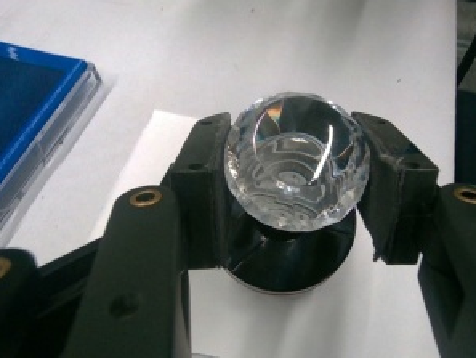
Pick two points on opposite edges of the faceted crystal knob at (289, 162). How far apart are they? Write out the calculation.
True span ≈ 3.2 cm
Endpoints: (226, 162), (367, 162)
Apparent span = 367 − 226 = 141 px
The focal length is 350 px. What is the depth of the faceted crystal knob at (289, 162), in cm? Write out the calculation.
Distance = focal length × true span / apparent span = 350 × 3.2 / 141 = 7.9 cm
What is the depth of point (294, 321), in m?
0.14
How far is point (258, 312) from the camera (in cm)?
13.7
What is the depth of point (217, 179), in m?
0.08
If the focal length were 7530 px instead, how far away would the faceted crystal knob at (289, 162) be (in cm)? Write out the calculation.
Distance = focal length × true span / apparent span = 7530 × 3.2 / 141 = 170.9 cm
